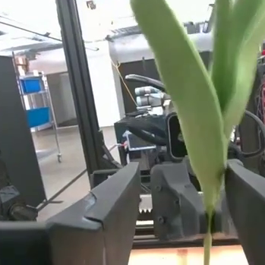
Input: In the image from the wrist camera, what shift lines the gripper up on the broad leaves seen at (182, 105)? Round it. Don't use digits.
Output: left by zero centimetres and up by three centimetres
